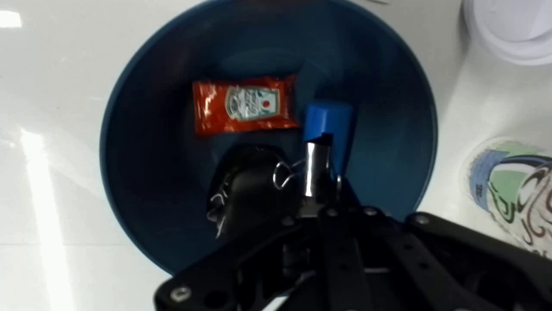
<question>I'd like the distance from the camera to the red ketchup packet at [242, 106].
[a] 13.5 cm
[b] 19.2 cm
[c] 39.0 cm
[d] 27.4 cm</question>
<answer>[b] 19.2 cm</answer>
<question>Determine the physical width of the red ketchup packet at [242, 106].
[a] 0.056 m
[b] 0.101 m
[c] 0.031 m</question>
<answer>[c] 0.031 m</answer>
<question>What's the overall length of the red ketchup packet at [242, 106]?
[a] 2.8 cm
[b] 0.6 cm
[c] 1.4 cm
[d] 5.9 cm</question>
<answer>[d] 5.9 cm</answer>
